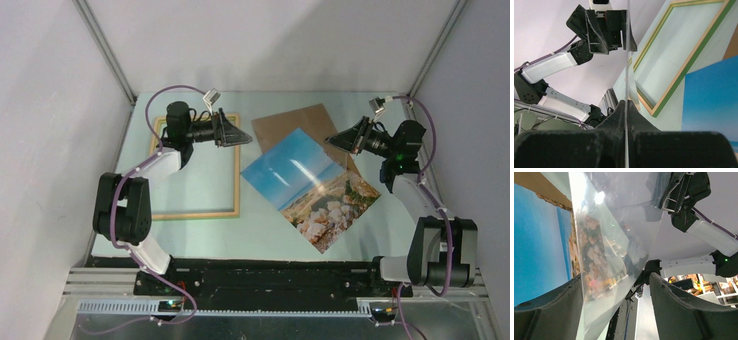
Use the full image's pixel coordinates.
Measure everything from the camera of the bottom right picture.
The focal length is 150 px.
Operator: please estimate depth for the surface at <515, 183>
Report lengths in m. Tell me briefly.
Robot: From the viewpoint of this photo, the surface at <515, 183> is 0.335 metres away.
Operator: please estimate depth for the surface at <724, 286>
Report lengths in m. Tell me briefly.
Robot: From the viewpoint of this photo, the surface at <724, 286> is 3.982 metres away.
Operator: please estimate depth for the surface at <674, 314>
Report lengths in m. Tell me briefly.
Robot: From the viewpoint of this photo, the surface at <674, 314> is 0.083 metres away.
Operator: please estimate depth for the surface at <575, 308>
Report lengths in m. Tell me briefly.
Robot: From the viewpoint of this photo, the surface at <575, 308> is 0.107 metres away.
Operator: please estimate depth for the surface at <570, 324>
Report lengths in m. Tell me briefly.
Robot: From the viewpoint of this photo, the surface at <570, 324> is 0.095 metres away.
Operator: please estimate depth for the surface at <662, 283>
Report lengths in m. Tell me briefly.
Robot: From the viewpoint of this photo, the surface at <662, 283> is 0.109 metres away.
